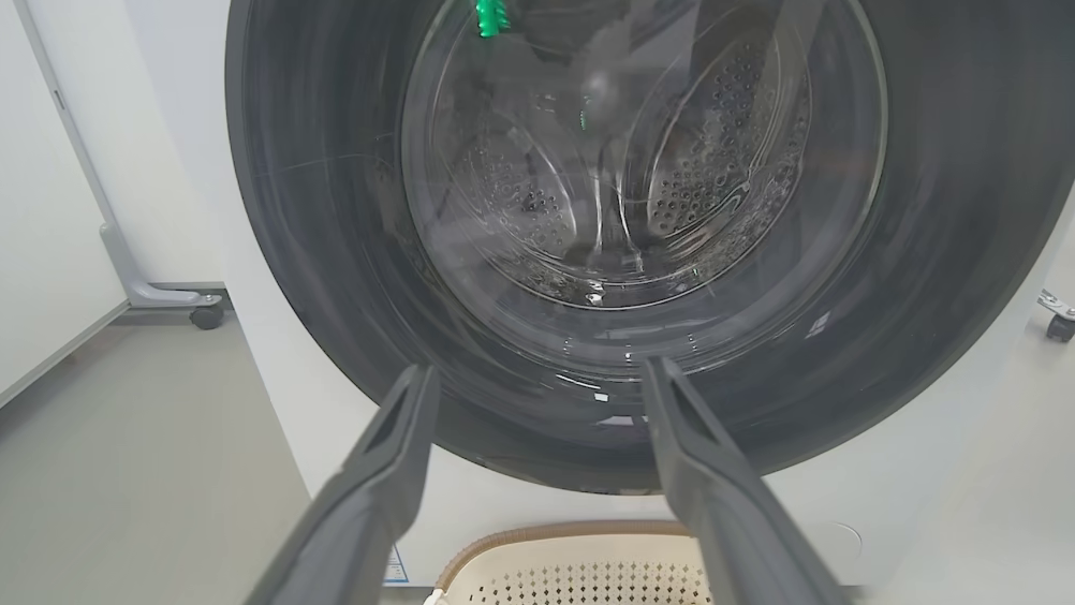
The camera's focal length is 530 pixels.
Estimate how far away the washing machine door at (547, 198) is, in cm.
29.6
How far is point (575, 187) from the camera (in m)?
0.365
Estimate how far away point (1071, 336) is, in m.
0.916
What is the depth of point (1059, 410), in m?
0.768
